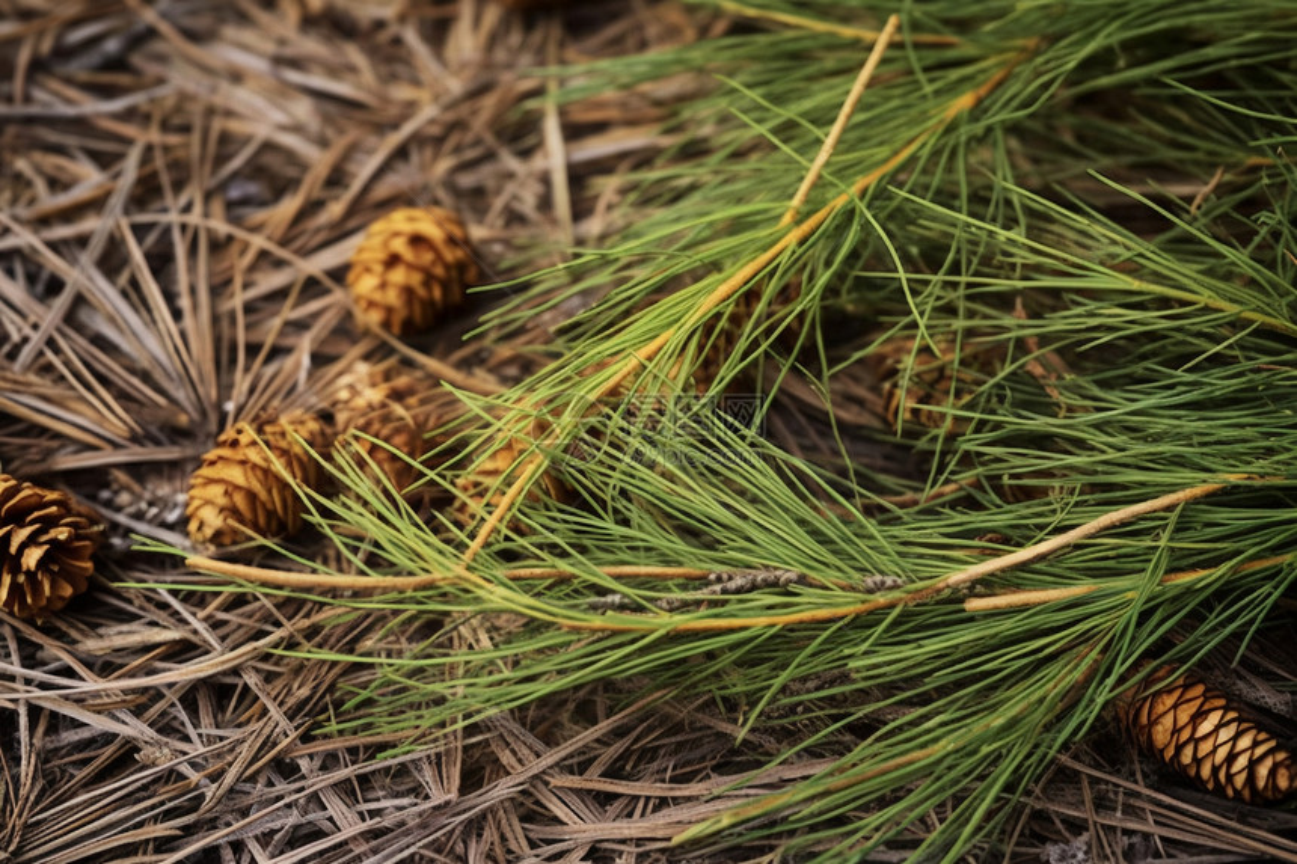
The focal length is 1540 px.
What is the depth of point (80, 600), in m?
0.357
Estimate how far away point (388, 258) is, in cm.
39.4
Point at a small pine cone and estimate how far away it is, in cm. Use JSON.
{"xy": [255, 480], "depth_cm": 35.3}
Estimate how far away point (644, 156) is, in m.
0.439
